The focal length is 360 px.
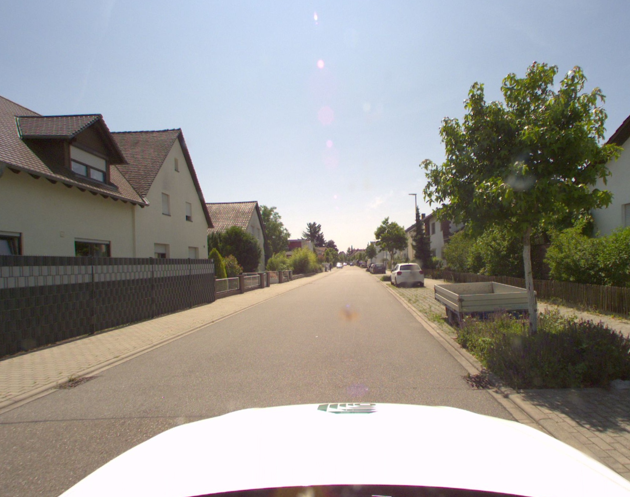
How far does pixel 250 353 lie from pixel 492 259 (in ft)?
44.1

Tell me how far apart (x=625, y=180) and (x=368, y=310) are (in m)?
9.67

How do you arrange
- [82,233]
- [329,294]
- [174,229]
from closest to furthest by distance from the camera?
1. [82,233]
2. [329,294]
3. [174,229]

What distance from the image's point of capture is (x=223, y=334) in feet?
27.0

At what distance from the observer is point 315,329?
8.38 metres

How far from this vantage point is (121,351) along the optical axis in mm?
7184

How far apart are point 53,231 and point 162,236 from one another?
22.3ft

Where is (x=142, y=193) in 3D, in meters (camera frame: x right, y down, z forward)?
(-7.72, -2.43, 17.03)

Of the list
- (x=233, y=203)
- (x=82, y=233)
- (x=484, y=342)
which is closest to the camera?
(x=484, y=342)

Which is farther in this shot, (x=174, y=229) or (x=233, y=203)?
(x=233, y=203)

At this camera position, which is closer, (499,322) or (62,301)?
(499,322)

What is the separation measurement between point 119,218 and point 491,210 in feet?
49.1

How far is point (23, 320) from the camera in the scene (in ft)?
26.3

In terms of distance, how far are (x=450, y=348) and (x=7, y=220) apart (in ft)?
39.6

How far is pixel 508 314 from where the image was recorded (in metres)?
6.72

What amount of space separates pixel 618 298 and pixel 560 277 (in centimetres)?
260

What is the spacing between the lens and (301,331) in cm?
828

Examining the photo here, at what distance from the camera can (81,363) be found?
20.4ft

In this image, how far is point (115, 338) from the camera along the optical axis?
27.3ft

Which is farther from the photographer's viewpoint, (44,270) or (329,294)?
(329,294)

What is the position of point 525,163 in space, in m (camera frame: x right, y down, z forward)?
(3.42, -1.36, 5.59)

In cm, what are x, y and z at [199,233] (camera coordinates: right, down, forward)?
(-735, -93, 2400)

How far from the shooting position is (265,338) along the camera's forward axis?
7.55 meters
